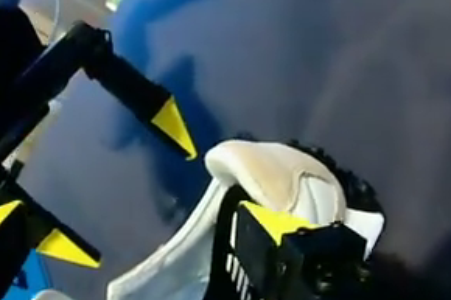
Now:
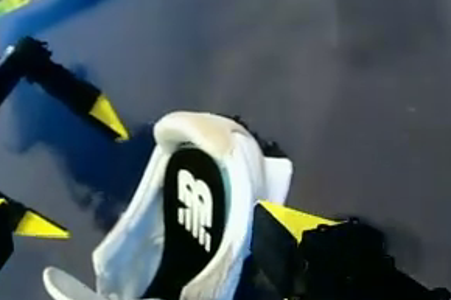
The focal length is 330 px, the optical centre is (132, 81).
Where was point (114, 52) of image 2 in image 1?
[219, 45]
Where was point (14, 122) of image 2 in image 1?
[111, 115]
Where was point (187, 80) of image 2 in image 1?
[289, 86]
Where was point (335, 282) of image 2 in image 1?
on the gripper
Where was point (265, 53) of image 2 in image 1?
[379, 63]
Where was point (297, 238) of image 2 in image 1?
on the gripper
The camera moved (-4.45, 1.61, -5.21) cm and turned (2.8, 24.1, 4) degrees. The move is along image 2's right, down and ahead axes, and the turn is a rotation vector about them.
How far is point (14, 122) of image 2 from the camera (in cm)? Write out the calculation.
Same point in image 1: (111, 115)
Lens distortion: too large to triangulate
Depth by eye ≈ 58.8 cm
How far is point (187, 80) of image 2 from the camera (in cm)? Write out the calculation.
Same point in image 1: (289, 86)
Lens distortion: too large to triangulate
Depth by eye ≈ 37.9 cm
